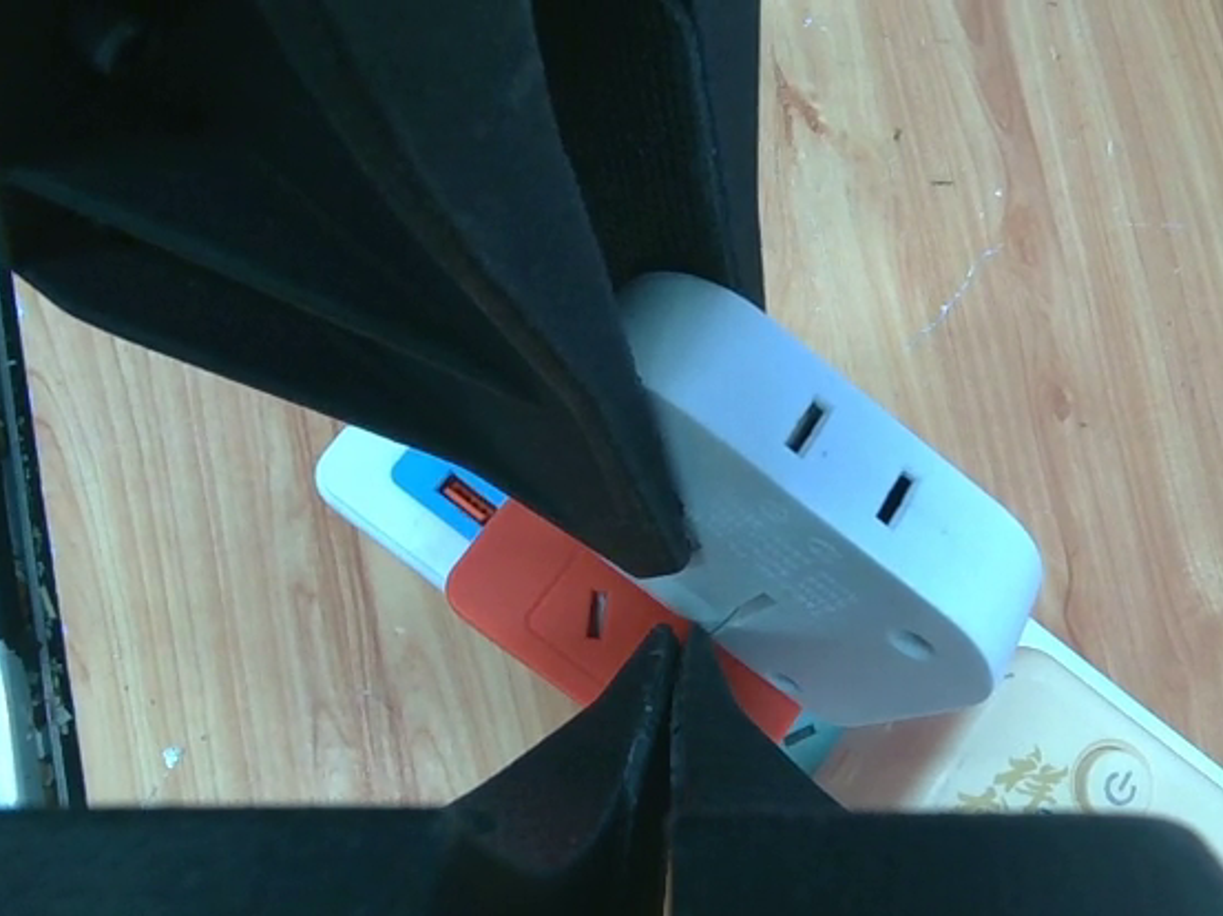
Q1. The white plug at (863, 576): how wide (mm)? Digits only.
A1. 47

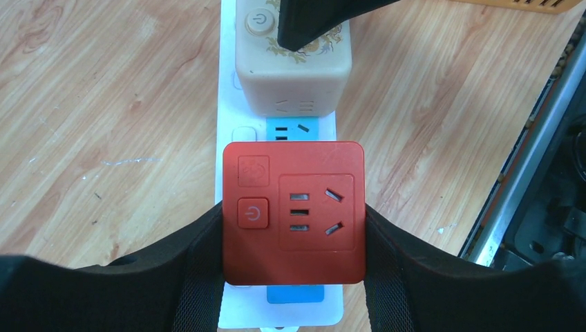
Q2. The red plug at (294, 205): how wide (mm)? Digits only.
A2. 58

